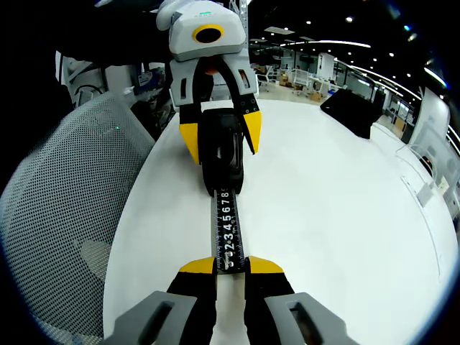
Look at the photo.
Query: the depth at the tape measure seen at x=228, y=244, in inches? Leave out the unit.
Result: 5
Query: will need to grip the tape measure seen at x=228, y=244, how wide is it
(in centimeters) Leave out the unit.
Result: 2
